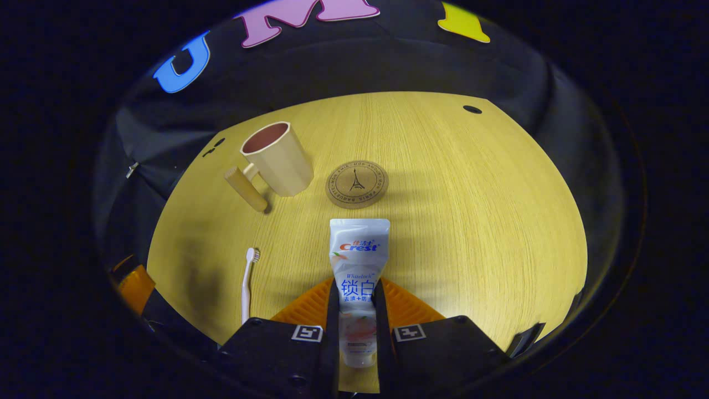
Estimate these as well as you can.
Q: Check whether the distance from the camera to the spot at pixel column 323, row 169 is below 6 in.
A: No.
Q: Check whether the distance from the camera to the spot at pixel column 405, row 128 is below 6.6 in.
A: No.
Q: Check whether the distance from the camera to the spot at pixel column 251, row 117 is below 10 in.
A: No.
